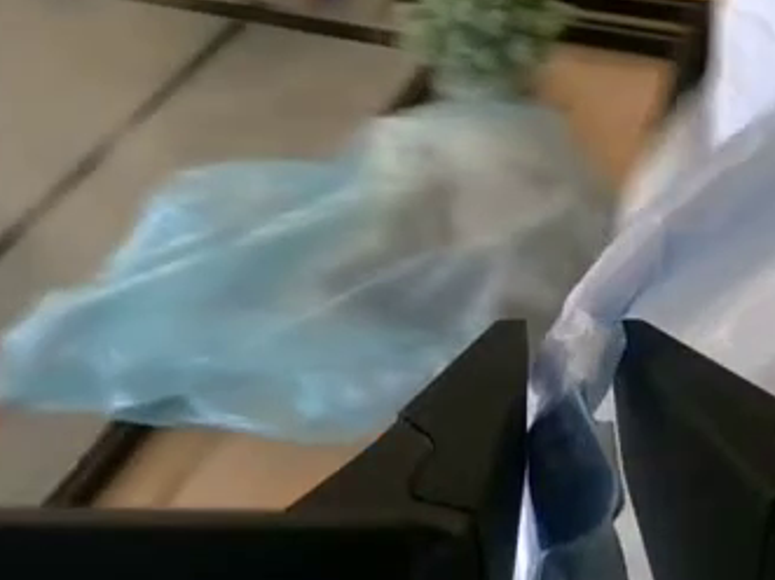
### Would you say the light-blue bag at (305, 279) is left or right of the gripper?
[1] left
[2] right
1

### In the approach direction, what's the distance between the fingertips and the light-blue bag?
[1] 10.6cm
[2] 5.8cm
[3] 35.1cm
[4] 19.3cm
3

